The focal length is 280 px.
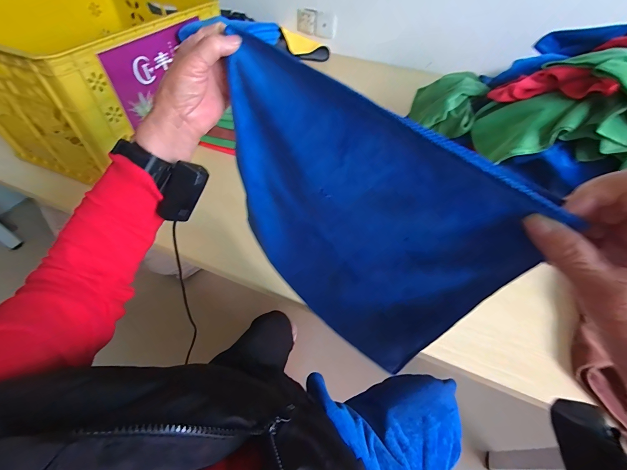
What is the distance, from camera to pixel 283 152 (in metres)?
0.307

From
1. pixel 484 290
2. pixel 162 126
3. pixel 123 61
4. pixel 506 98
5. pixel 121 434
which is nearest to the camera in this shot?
pixel 121 434

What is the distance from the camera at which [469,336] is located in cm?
48.0

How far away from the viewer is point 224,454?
0.642ft

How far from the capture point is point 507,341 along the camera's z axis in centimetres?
46.6

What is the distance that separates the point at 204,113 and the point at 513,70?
816 millimetres

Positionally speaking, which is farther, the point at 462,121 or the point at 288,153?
the point at 462,121

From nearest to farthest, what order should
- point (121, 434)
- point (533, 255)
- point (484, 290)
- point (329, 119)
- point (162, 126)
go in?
point (121, 434)
point (533, 255)
point (484, 290)
point (329, 119)
point (162, 126)

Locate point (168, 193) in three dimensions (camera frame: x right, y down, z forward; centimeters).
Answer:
(-16.0, -4.6, 30.6)

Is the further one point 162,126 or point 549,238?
point 162,126

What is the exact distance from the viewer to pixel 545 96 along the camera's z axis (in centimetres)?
63.7

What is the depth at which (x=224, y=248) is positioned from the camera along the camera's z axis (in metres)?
0.666

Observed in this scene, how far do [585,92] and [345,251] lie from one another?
2.244 ft

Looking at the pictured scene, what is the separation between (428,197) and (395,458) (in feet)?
1.495

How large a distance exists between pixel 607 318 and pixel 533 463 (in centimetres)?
103.2

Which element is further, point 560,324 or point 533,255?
point 560,324

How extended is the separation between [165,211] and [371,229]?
23.1cm

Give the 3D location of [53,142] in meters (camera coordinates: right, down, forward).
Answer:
(-0.580, -0.206, 0.620)

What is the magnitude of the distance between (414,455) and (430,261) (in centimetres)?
42.3

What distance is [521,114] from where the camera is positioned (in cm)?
64.7

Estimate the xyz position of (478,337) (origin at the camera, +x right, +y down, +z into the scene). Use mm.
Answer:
(283, 177, 477)

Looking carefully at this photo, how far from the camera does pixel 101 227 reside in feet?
1.007

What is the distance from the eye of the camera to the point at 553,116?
0.599m
